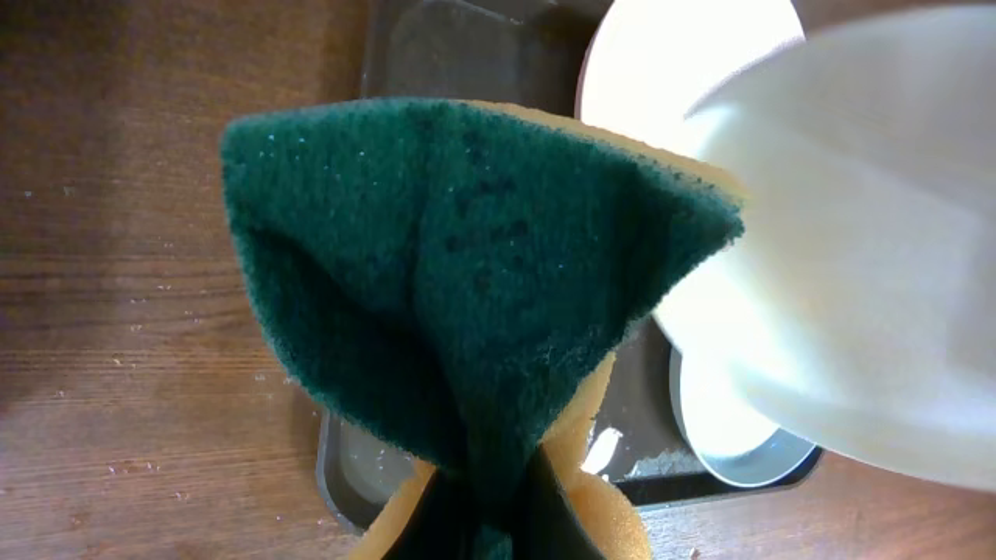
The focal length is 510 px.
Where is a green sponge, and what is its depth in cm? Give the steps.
Location: (464, 238)
Edge pixels: (306, 109), (597, 363)
Size in pixels = sqrt((597 - 306)**2 + (363 - 109)**2) = 386 px
Real size ~ 5.9 cm
Depth = focal length * real size / size in pixels = 510 * 5.9 / 386 = 7.8 cm
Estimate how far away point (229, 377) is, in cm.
23.7
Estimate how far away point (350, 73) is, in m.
0.252
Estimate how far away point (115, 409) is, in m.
0.219
